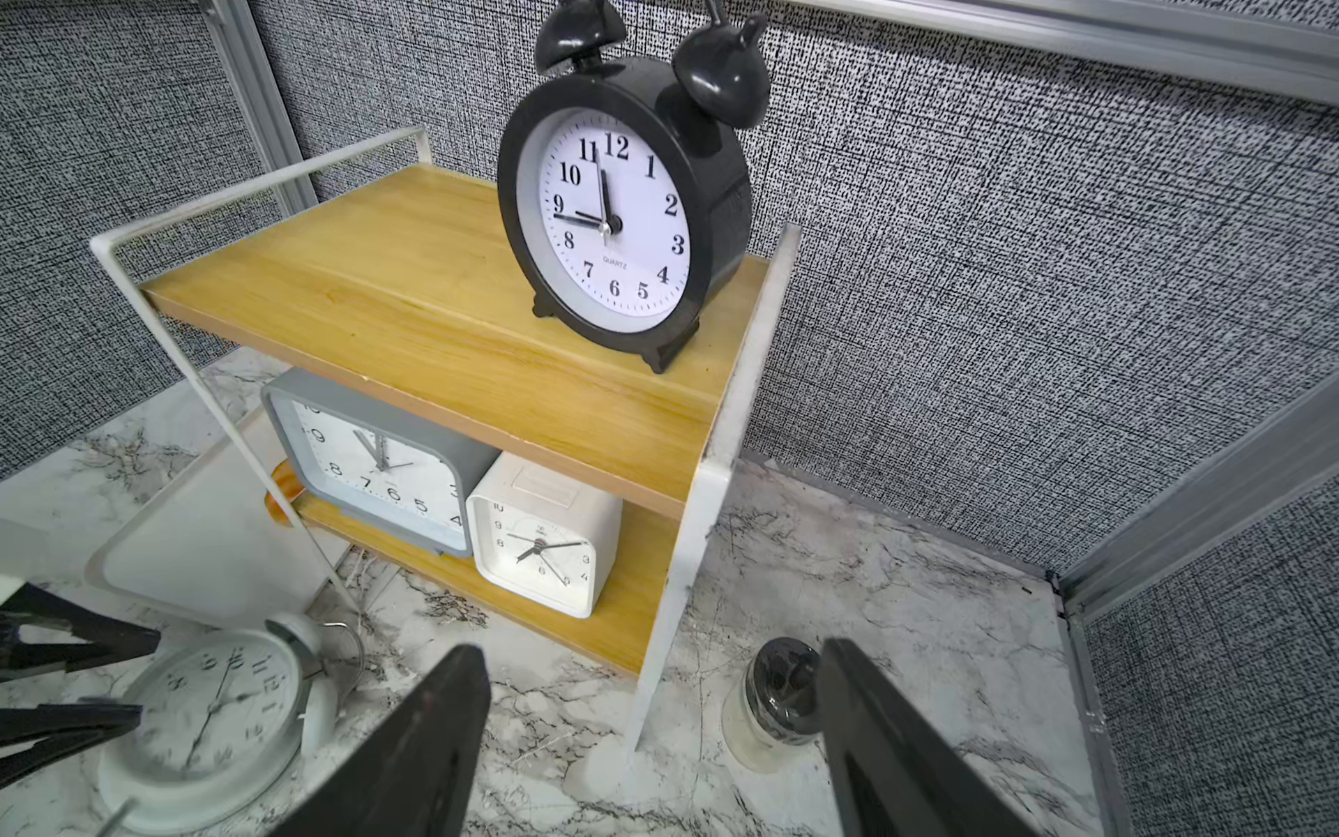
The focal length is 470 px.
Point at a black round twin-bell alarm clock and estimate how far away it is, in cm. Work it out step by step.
Location: (625, 193)
Edges: (498, 160), (751, 195)
Size in pixels = √((751 - 498)² + (195 - 160)²) = 255 px
True size ≈ 10.4 cm
Distance from the camera = focal length · true size / size in pixels = 470 · 10.4 / 255 = 19.2 cm
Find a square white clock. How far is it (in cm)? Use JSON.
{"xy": [546, 524], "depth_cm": 28.1}
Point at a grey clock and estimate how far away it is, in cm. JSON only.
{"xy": [383, 463], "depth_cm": 30.7}
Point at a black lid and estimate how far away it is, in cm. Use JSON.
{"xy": [778, 678], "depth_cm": 34.7}
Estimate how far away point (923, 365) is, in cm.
52.2
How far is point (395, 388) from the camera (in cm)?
19.6
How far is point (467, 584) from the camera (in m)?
0.319
